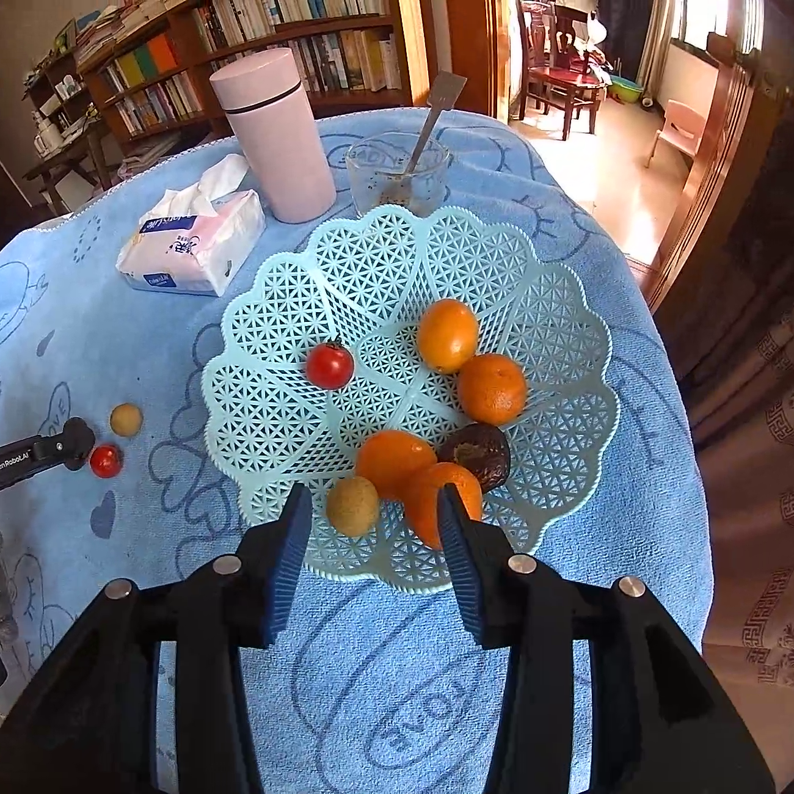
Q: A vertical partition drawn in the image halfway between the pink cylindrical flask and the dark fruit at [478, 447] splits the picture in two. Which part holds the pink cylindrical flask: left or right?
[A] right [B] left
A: [B]
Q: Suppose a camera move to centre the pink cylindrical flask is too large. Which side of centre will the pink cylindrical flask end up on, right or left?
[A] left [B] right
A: [B]
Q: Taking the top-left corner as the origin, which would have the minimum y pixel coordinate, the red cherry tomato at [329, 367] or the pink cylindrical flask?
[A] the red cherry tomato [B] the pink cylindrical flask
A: [B]
